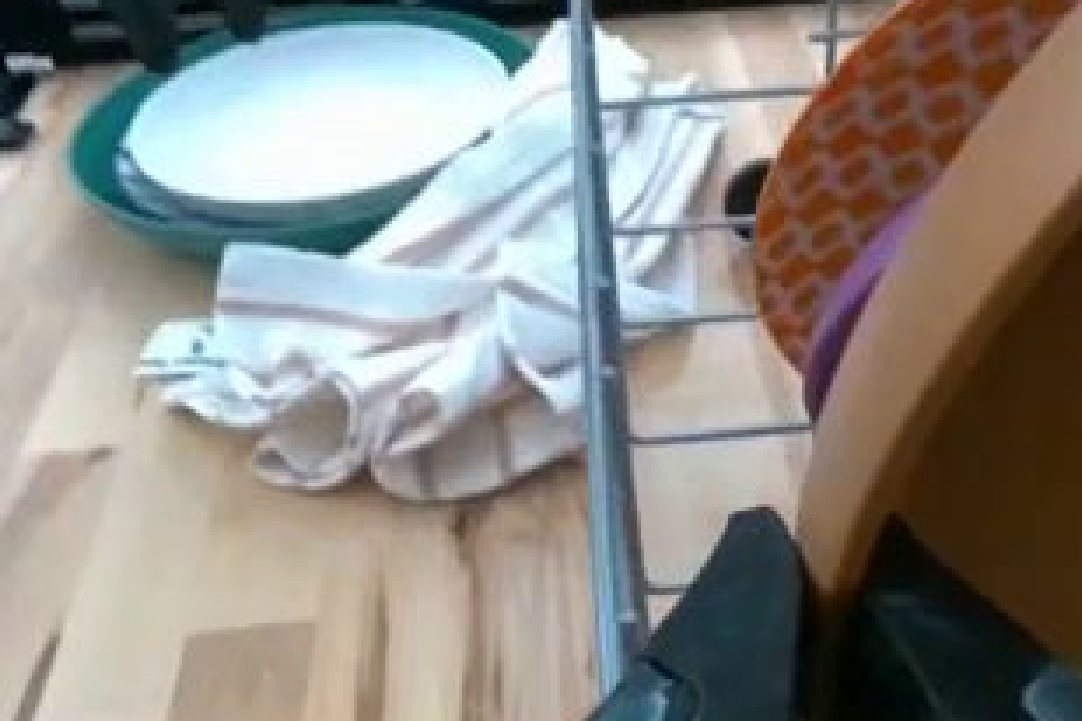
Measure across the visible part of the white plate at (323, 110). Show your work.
Real span ≈ 19.3 cm
Opposite edges: (142, 169), (498, 62)
Apparent span = √((498 − 142)² + (169 − 62)²) = 372 px
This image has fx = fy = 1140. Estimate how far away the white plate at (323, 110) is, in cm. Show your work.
Depth = focal length × real span ÷ apparent span = 1140 × 19.3 ÷ 372 = 59.1 cm
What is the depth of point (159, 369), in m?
0.495
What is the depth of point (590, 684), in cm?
37.0
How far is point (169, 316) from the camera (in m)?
0.530
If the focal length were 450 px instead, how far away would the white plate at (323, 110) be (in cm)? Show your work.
Depth = focal length × real span ÷ apparent span = 450 × 19.3 ÷ 372 = 23.3 cm
